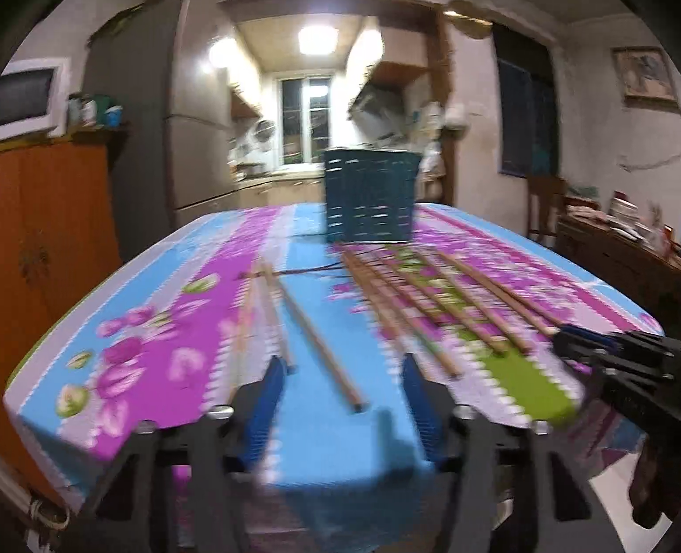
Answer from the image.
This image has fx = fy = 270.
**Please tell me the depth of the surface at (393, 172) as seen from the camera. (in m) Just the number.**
0.359

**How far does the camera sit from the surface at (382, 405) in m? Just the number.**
0.133

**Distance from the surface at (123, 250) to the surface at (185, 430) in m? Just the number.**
1.151

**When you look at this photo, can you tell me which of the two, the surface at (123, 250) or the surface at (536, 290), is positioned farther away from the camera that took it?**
surface at (123, 250)

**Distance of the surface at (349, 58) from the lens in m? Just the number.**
2.485

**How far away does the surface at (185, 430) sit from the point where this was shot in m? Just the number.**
0.068

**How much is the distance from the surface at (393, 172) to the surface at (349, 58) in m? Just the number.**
3.281

